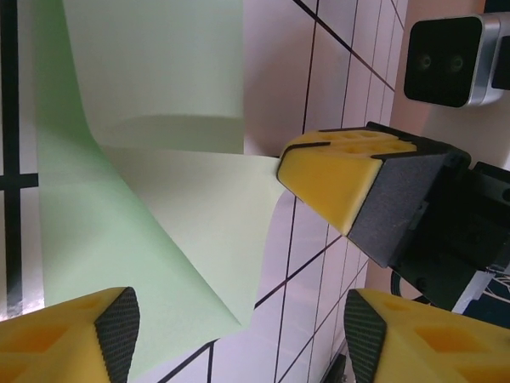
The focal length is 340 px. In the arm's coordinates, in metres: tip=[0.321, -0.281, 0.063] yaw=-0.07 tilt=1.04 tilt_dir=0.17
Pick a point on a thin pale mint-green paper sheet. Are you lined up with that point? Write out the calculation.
Thin pale mint-green paper sheet: at (150, 217)
Spot straight below the gripper: (114, 256)
Error right in the picture ≈ 0.017 m
Error up in the picture ≈ 0.009 m
Picture right, in the arm's axes = (cos(yaw), sin(yaw)) = (cos(-0.07), sin(-0.07)) = (0.998, -0.070)
Picture up, in the arm's axes = (-sin(yaw), cos(yaw)) = (0.070, 0.998)
Move = error right × picture right + error up × picture up = 0.017 × (0.998, -0.070) + 0.009 × (0.070, 0.998) = (0.018, 0.008) m
Target = tip + move = (0.321, -0.281) + (0.018, 0.008) = (0.339, -0.273) m
Distance to move = √(0.018² + 0.008²) = 0.01970 m
Lined up (within 0.02 m)? 0.01970 < 0.02, so yes
